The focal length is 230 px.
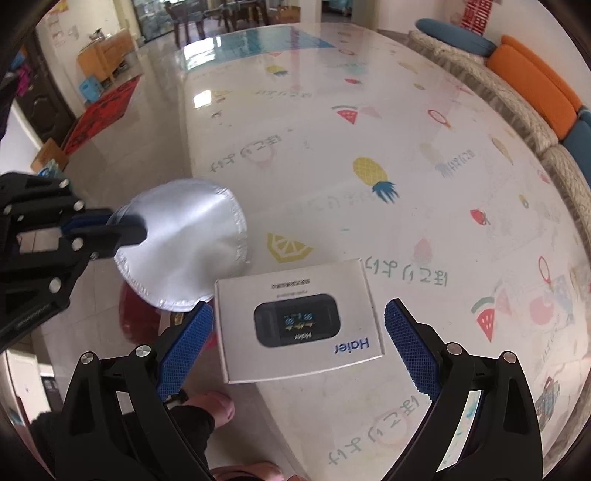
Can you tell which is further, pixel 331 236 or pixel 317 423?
pixel 331 236

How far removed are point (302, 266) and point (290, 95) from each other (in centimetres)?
24.8

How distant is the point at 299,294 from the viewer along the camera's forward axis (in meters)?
0.122

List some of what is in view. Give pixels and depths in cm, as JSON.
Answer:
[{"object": "pouch", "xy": [185, 248], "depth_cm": 12.9}, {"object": "white box", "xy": [299, 325], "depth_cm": 11.5}, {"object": "bench", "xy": [332, 148], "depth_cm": 22.6}]

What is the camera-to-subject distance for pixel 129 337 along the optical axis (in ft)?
1.053

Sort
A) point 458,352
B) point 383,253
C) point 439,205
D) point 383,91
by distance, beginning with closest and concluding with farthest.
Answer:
point 458,352, point 383,253, point 439,205, point 383,91

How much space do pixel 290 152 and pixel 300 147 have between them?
13 mm

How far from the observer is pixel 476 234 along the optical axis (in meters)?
0.186

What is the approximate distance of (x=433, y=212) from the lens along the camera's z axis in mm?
195

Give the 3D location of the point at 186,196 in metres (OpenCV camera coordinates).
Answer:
(-0.069, -0.028, 0.126)

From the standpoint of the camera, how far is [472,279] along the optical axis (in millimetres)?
167

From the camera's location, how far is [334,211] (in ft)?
0.636

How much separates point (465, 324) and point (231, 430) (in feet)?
2.032

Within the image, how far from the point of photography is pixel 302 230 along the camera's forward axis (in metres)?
0.186

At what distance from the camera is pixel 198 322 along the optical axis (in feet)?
0.305

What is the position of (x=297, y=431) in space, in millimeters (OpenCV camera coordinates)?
(-1, 136, 121)

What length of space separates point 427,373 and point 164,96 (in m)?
1.785

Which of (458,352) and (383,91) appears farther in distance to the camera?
(383,91)
